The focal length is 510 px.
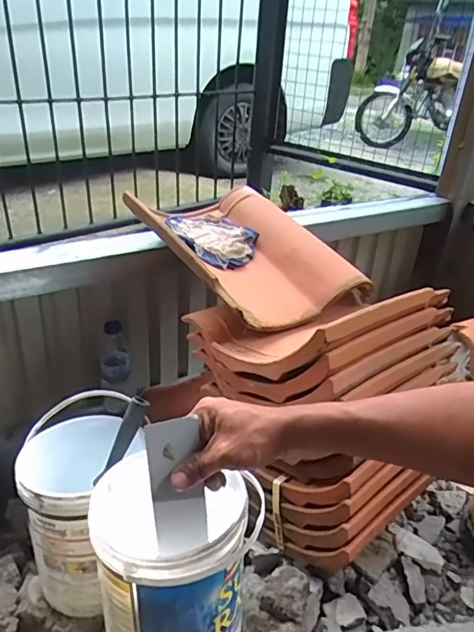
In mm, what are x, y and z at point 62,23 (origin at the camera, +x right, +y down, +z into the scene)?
(-618, -1038, 1796)

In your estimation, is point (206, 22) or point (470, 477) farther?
point (206, 22)

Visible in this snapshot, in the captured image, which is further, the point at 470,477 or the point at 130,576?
the point at 130,576

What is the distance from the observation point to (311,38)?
223.1 centimetres

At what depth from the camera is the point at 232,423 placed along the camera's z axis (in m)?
0.481

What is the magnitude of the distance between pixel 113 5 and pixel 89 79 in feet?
0.906

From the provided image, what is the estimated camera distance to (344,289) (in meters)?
0.792

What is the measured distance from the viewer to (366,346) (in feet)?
2.013

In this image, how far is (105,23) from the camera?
1886 millimetres

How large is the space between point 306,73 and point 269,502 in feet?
6.879

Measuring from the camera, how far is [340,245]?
1138mm

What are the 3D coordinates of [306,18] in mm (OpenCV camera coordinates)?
(300, -1292, 2197)

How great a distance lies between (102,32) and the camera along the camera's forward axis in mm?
1899

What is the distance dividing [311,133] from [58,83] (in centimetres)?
129.5

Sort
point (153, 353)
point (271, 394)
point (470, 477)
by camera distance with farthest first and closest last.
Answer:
point (153, 353) → point (271, 394) → point (470, 477)

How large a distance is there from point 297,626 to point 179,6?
87.05 inches

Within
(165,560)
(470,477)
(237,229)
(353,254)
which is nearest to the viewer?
(470,477)

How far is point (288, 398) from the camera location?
611mm

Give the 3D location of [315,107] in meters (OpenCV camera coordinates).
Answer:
(0.369, -0.985, 2.391)

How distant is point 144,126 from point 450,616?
7.048ft

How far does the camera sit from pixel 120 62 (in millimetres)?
1995

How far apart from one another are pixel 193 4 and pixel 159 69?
292mm

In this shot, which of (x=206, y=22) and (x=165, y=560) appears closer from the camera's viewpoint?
(x=165, y=560)
